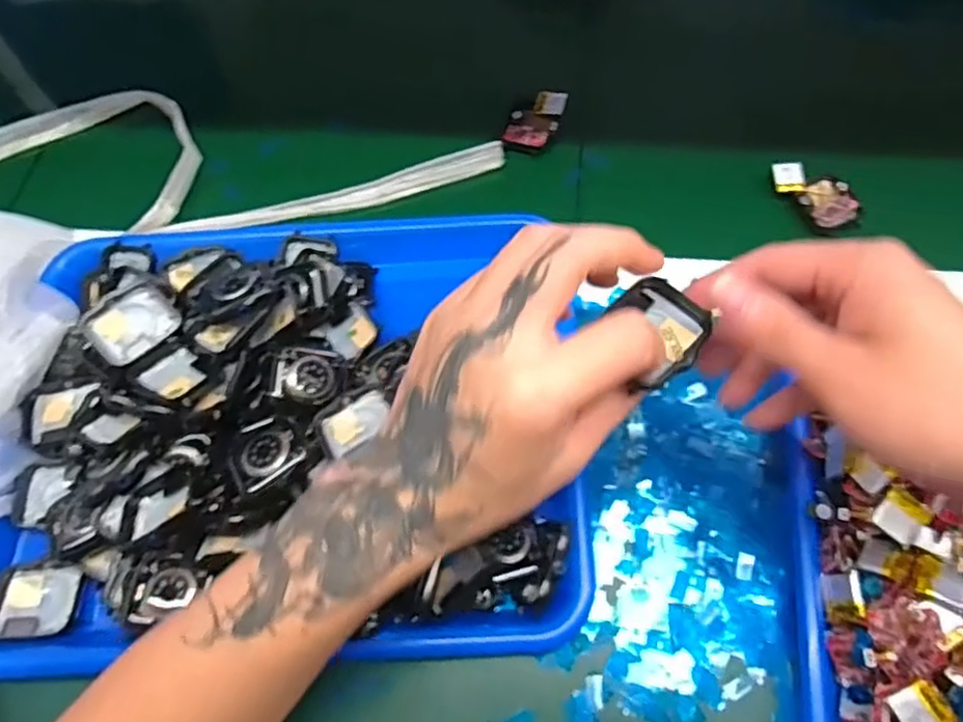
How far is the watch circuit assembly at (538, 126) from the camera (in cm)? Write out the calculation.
Edge pixels: (546, 90), (524, 153)
Actual size ~ 5.0 cm
Apparent size = sqrt((546 - 524)**2 + (153 - 90)**2) = 67 px
Focal length ~ 690 px
Depth = focal length * actual size / apparent size = 690 * 5.0 / 67 = 51.5 cm
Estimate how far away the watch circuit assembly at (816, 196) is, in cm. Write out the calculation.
Edge pixels: (781, 162), (849, 229)
Actual size ~ 6.7 cm
Apparent size = sqrt((849 - 781)**2 + (229 - 162)**2) = 95 px
Depth = focal length * actual size / apparent size = 690 * 6.7 / 95 = 48.7 cm
